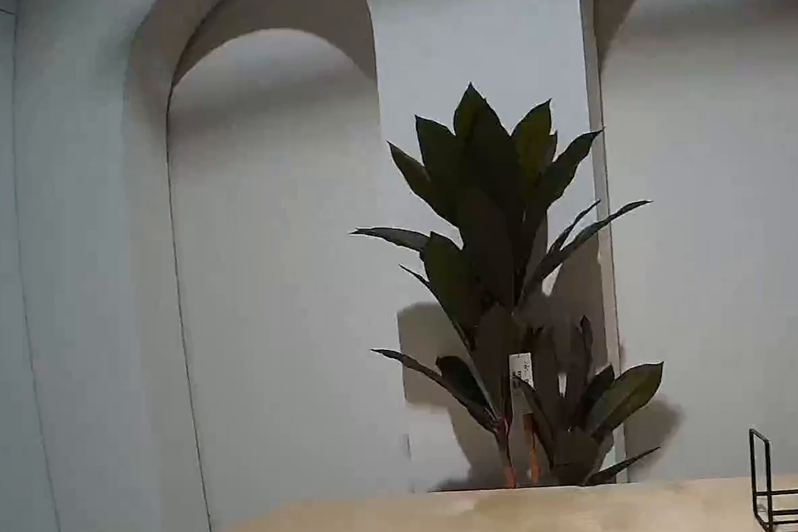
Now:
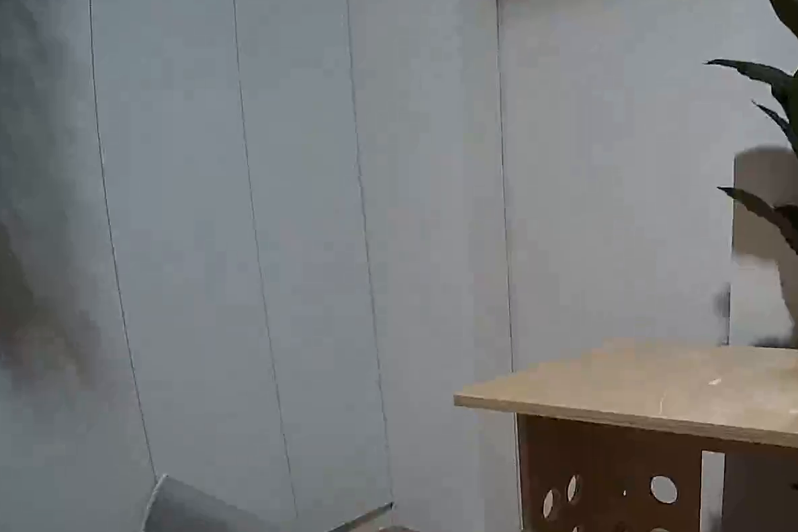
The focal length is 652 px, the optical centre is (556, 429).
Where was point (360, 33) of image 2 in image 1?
[25, 194]
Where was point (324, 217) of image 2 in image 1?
out of view
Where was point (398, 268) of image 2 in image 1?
[72, 436]
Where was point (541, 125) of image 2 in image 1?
[217, 283]
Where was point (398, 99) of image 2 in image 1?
[64, 261]
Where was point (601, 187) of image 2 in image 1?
[281, 341]
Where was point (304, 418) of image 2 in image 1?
out of view
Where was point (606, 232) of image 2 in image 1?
[291, 385]
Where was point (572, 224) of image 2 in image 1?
[256, 378]
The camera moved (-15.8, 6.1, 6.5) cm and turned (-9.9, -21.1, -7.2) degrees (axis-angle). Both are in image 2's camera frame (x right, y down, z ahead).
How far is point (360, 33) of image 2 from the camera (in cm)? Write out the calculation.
Same point in image 1: (25, 194)
Lens distortion: too large to triangulate
Depth by eye ≈ 188.6 cm
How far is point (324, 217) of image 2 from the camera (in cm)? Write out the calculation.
Same point in image 1: out of view, so can't triangulate
Depth by eye ≈ 194.3 cm
